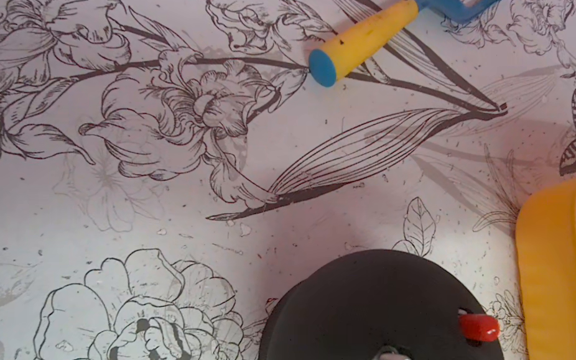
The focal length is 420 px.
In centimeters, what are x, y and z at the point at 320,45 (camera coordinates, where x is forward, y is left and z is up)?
(30.7, -2.5, 8.9)

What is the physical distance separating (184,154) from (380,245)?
5.59 inches

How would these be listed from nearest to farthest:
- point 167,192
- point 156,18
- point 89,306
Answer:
point 89,306
point 167,192
point 156,18

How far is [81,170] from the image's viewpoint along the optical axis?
23.9 cm

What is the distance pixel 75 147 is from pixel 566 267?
31.8 centimetres

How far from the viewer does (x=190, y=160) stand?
0.26 m

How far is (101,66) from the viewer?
0.25 m

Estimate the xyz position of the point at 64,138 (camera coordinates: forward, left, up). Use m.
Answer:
(0.240, 0.118, 0.019)

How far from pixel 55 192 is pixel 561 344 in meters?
0.34

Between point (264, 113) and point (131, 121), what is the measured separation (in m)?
0.08

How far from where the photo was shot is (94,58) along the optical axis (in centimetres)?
25.4

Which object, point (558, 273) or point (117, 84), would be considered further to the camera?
point (558, 273)

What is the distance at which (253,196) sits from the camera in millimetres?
267

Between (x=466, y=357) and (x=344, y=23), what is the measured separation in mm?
239

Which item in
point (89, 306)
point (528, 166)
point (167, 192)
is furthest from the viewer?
point (528, 166)

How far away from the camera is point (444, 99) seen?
0.34 meters

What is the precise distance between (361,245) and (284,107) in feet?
0.34

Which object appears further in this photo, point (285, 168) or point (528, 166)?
point (528, 166)

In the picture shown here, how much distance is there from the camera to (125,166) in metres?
0.25

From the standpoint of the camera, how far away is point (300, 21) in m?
0.30

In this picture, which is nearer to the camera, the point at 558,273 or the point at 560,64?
the point at 558,273

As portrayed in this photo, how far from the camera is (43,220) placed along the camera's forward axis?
0.23 meters

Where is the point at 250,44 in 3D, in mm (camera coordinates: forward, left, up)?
(289, 23, 83)
